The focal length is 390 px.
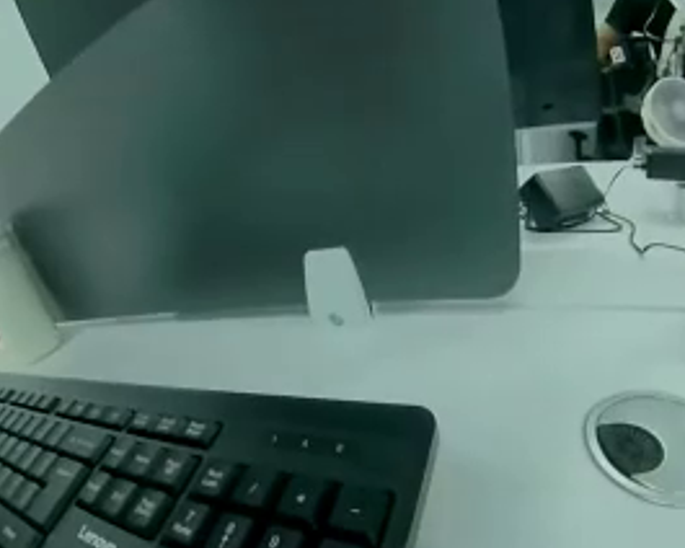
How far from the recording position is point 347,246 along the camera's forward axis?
11.09 inches

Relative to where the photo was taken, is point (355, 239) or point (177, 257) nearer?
point (355, 239)

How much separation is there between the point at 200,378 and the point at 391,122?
0.223 metres

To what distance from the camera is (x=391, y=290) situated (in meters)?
0.286

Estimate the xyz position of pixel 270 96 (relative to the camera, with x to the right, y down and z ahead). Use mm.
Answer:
(-44, -114, 250)

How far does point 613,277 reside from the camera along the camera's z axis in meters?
0.288

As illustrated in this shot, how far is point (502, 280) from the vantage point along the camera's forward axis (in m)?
0.255

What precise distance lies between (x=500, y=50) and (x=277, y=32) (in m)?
0.124

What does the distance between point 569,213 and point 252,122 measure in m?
0.325

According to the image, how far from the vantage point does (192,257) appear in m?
0.336

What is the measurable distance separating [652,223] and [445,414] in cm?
37.3

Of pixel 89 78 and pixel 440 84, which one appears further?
pixel 89 78

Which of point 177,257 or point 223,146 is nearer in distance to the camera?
point 223,146

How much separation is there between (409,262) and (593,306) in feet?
0.443

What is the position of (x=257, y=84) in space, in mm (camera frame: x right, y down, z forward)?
(-52, -122, 248)

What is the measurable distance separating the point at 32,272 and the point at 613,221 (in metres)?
0.698

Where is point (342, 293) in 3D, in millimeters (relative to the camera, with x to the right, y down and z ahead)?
(0, 14, 293)

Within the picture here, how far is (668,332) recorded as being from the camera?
0.211m

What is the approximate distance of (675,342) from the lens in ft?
0.656

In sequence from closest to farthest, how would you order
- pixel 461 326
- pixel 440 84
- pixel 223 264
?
pixel 440 84 → pixel 461 326 → pixel 223 264

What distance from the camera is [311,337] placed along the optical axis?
0.983 ft

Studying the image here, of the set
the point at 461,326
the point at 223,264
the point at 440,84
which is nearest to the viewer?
the point at 440,84

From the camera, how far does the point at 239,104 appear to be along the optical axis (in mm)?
258
